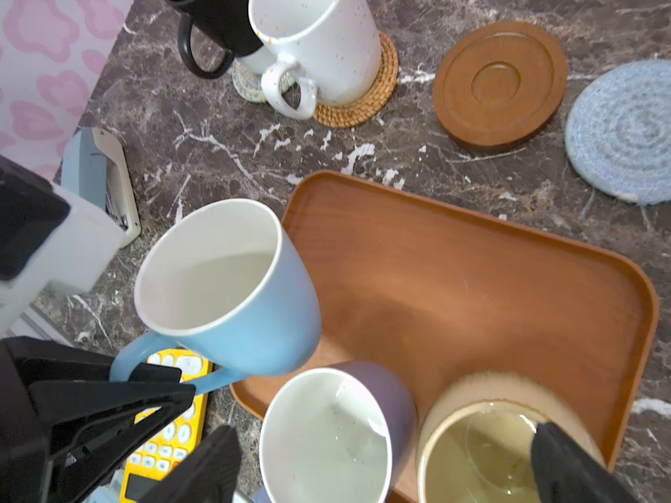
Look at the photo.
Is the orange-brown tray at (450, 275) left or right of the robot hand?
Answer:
My answer: right.
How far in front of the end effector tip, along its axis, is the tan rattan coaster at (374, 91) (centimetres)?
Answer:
About 30.0 cm, forward only.
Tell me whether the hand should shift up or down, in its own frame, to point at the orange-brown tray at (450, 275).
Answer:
In the gripper's own frame, the vertical direction toward the orange-brown tray at (450, 275) is down.
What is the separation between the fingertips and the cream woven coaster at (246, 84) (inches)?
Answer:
Something like 16.1 in.
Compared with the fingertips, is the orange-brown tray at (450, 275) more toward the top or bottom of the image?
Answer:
The orange-brown tray at (450, 275) is closer to the top edge than the fingertips.
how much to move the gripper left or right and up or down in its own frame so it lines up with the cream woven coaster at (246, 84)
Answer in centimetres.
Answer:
Move the gripper 16.2 cm to the left and 8.1 cm up.
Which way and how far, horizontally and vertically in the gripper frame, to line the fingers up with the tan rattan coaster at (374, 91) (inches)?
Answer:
To center the tan rattan coaster at (374, 91) on the tool axis, the gripper moves 0.4 in to the left and 3.0 in up.
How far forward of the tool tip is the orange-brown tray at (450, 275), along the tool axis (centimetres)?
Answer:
About 17.6 cm, forward only.
